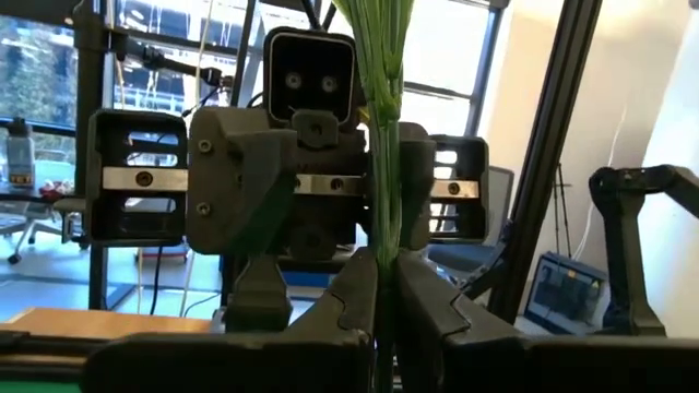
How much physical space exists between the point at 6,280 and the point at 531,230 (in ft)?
9.754

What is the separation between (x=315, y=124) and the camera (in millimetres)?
176

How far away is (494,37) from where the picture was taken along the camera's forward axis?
3164 mm

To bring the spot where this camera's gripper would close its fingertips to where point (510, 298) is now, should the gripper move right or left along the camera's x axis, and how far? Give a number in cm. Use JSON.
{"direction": "right", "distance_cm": 22.2}

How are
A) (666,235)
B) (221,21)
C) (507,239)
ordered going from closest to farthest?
(507,239), (666,235), (221,21)

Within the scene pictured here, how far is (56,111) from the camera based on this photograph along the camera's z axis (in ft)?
9.137

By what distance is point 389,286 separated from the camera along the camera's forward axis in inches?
3.63

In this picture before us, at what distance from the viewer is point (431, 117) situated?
3.363 metres

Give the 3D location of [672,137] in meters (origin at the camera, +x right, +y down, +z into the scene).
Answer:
(2.364, -0.469, 2.592)

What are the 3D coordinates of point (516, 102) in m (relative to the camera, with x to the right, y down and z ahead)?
(1.454, -0.876, 3.137)

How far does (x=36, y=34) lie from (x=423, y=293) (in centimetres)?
379.4

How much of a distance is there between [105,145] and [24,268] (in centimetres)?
309.0

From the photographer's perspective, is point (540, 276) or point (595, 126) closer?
point (540, 276)

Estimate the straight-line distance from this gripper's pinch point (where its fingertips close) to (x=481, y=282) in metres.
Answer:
0.447

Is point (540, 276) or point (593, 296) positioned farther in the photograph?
point (540, 276)

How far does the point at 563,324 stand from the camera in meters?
2.464

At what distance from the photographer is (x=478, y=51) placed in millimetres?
3248

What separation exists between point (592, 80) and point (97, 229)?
12.623 feet

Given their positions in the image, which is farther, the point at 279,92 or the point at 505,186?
the point at 505,186

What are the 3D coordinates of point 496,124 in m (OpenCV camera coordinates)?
(1.286, -0.675, 3.160)

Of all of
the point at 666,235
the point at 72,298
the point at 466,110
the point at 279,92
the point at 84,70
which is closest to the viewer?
the point at 279,92

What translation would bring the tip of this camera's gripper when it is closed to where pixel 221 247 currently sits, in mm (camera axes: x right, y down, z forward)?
(-63, 0, 33)

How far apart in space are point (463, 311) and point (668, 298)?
129.61 inches

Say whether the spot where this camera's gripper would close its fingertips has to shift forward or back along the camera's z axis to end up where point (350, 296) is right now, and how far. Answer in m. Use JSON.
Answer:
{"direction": "back", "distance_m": 0.039}

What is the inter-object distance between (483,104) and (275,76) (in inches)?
135.48

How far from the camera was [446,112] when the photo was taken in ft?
11.027

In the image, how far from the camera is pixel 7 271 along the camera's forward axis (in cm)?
227.8
